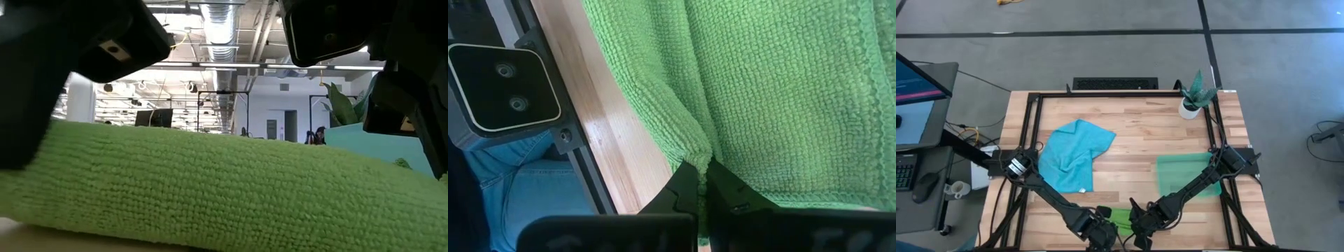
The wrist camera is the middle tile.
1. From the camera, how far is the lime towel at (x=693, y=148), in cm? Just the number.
9.9
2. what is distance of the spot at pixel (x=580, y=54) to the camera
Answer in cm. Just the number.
13.2
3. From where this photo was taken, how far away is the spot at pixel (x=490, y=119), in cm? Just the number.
10.8
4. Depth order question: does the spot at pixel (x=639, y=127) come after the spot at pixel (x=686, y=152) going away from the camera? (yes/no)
yes
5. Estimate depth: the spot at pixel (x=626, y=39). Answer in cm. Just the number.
10.2
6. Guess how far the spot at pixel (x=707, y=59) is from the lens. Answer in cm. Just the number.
10.6
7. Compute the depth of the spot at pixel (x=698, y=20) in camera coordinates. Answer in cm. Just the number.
10.5
